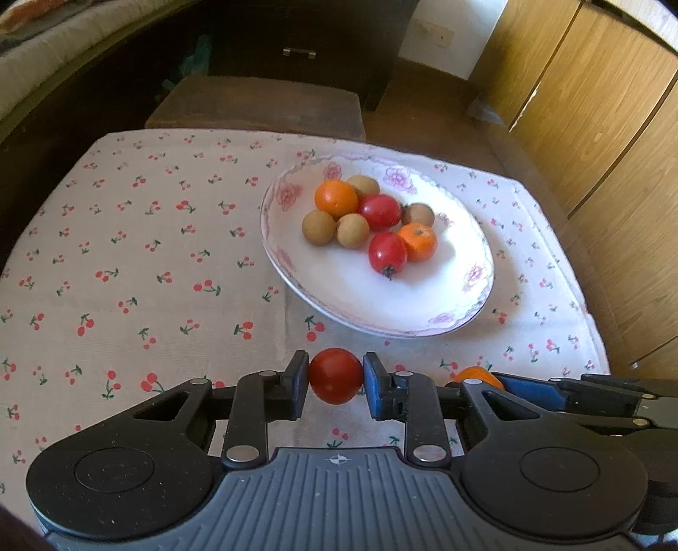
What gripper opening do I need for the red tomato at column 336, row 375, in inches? Around 1.0 in
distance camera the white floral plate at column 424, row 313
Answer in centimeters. Around 22.4 cm
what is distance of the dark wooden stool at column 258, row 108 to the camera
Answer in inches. Around 13.6 in
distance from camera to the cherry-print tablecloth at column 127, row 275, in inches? Around 7.6 in
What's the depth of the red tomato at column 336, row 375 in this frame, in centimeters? Around 14.0 cm
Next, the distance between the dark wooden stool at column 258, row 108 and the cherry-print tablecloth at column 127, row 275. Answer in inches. Around 10.6 in
